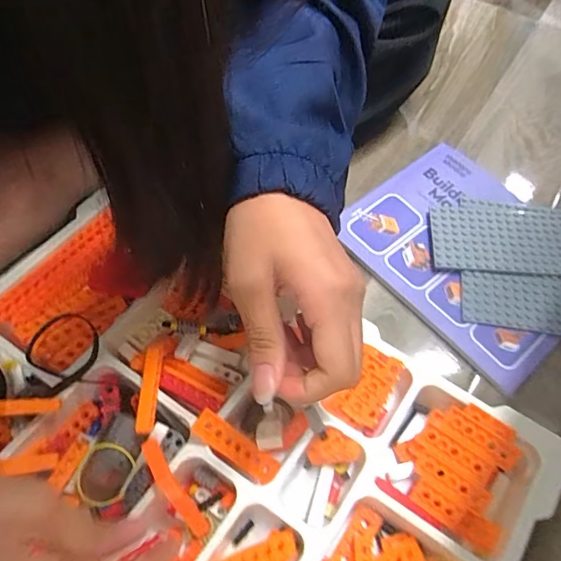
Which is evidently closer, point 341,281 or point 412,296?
point 341,281

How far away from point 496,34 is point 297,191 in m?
0.42

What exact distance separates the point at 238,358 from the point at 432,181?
0.23 m

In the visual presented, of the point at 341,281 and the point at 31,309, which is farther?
the point at 31,309

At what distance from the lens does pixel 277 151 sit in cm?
24.2

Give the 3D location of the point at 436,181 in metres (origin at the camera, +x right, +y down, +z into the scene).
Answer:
(0.140, -0.088, 0.398)

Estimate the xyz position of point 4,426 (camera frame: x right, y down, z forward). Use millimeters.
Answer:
(-175, 94, 301)

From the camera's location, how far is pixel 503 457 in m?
0.26

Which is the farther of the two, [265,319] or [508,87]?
[508,87]

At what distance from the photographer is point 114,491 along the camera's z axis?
275mm

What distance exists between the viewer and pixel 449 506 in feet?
0.86

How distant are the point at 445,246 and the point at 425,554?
0.22 meters

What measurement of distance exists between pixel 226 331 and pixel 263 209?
0.424 ft

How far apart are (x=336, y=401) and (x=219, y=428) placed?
75mm

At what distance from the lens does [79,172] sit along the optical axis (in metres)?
0.37

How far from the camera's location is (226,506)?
27.4cm

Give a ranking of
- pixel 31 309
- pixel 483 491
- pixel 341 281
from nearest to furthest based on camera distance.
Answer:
pixel 341 281
pixel 483 491
pixel 31 309

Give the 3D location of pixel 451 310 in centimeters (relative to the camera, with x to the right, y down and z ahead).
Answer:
(13.3, 2.3, 33.9)

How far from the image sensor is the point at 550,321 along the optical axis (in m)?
0.33

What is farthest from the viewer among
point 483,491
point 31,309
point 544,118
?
point 544,118

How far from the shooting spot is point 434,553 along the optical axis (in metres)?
0.25

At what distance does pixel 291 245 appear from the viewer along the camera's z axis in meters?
0.22

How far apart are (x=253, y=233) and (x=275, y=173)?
3.5 centimetres
